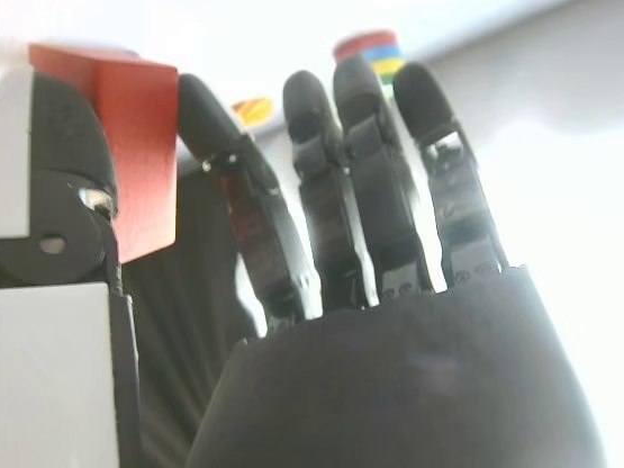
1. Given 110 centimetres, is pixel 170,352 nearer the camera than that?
yes
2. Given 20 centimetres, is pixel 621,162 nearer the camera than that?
no
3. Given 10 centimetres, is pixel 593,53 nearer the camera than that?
no
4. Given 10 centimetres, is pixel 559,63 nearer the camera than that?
no
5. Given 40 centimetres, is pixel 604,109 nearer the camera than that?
yes
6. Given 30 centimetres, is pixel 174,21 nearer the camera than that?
yes
